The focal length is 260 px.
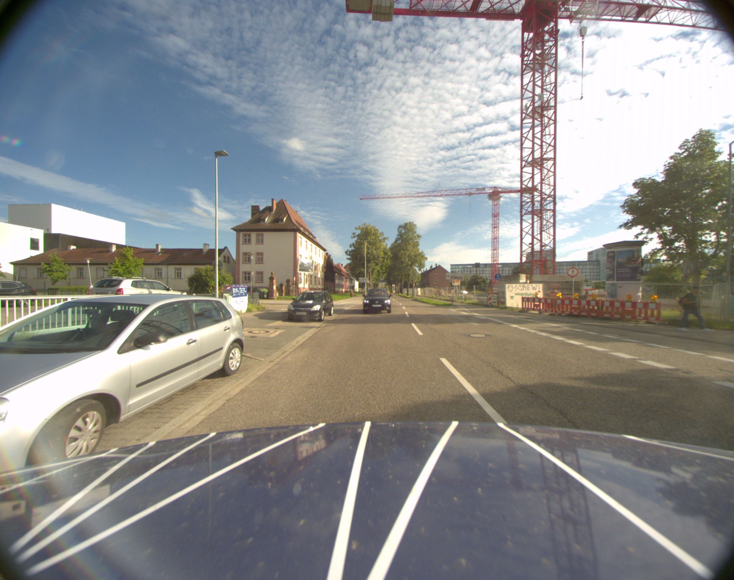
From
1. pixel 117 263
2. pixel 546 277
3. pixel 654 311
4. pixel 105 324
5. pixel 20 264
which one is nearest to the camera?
pixel 105 324

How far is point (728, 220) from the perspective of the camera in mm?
11186

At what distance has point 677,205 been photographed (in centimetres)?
1204

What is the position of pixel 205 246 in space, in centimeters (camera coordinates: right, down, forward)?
(-2993, -848, 4732)

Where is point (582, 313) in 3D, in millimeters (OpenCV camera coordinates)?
(12164, 1136, 14619)

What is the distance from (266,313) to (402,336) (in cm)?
1048

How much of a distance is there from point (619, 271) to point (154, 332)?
19.8 m

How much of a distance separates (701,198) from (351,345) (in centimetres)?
1945

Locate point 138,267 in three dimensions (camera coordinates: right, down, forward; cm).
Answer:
(-3691, -407, 4136)

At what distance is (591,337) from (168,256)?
5886 cm

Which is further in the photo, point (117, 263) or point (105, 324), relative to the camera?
point (117, 263)

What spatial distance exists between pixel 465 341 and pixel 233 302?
38.9ft

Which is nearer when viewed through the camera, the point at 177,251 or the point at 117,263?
the point at 117,263

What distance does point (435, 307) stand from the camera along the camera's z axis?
72.8 ft

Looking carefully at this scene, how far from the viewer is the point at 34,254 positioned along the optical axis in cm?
5371

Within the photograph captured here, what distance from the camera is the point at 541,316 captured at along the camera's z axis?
49.9ft

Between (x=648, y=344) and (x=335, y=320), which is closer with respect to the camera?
(x=648, y=344)

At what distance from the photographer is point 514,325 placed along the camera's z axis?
10.7 metres

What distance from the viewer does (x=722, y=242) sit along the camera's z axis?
1278cm

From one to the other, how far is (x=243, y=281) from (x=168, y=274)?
536 inches

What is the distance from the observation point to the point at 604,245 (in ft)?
47.9

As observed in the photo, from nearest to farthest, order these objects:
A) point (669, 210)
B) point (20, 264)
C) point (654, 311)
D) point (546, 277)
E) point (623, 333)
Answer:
1. point (623, 333)
2. point (669, 210)
3. point (654, 311)
4. point (546, 277)
5. point (20, 264)

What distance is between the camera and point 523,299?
17547mm
